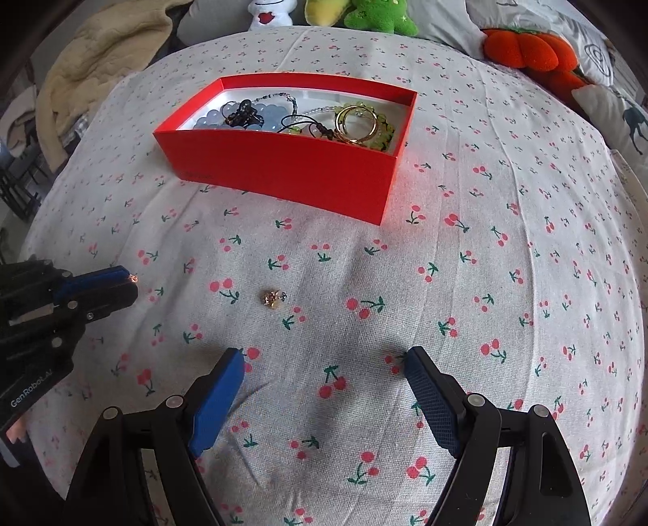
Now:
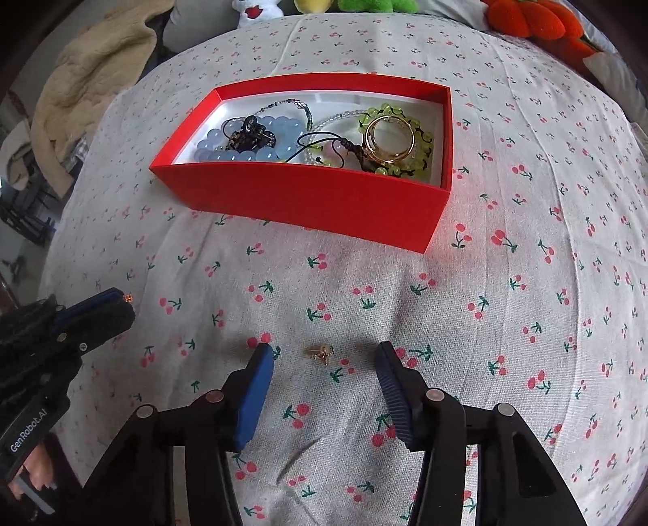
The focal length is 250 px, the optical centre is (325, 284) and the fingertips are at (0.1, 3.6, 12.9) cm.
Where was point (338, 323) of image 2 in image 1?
[295, 273]
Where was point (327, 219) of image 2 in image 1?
[296, 188]
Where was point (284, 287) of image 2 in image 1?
[251, 241]
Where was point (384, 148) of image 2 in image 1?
[352, 134]
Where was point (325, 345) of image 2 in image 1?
[280, 292]
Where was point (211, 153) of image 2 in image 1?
[208, 127]
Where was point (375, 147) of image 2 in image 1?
[344, 132]
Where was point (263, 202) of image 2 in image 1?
[244, 172]
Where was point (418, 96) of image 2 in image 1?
[389, 98]
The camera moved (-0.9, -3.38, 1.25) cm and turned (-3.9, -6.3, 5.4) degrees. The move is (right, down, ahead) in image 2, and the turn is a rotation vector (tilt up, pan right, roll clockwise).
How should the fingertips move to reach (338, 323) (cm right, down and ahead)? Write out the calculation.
Match in image 1: (295, 273)
Lens distortion: small
Corrected for the turn = (295, 273) rotated by (3.9, 6.3, -5.4) degrees = (321, 258)
Disparity in y = 258 - 323 = -65 px
Pixels from centre = 258 - 284 = -26 px
Depth = (focal length · move down - pixels from centre · move ahead) / disparity = (250 · (-3.38) - (-26) · 1.25) / (-65) = (-845 - (-32.5)) / (-65) = -812.5 / (-65) = 12.5 cm
Right of the camera = (x - centre x) · depth / focal length = (338 - 325) · 12.5 / 250 = 0.7 cm
Down from the camera = (y - centre y) · depth / focal length = (323 - 284) · 12.5 / 250 = 1.9 cm
From the fingertips = (right, down, depth) - fingertips = (0.7, 1.9, 12.5) - (0.1, 3.6, 12.9) = (0.6, -1.7, -0.4) cm
If I closed now, would that point be between the fingertips? maybe
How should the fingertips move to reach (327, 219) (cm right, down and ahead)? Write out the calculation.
Match in image 1: (296, 188)
Lens distortion: too large to triangulate
Depth ≈ 13.1 cm
Right of the camera = (x - centre x) · depth / focal length = (327 - 325) · 13.1 / 250 = 0.1 cm
Down from the camera = (y - centre y) · depth / focal length = (219 - 284) · 13.1 / 250 = -3.4 cm
From the fingertips = (right, down, depth) - fingertips = (0.1, -3.4, 13.1) - (0.1, 3.6, 12.9) = (0.0, -7.0, 0.2) cm
If I closed now, would that point be between the fingertips? no
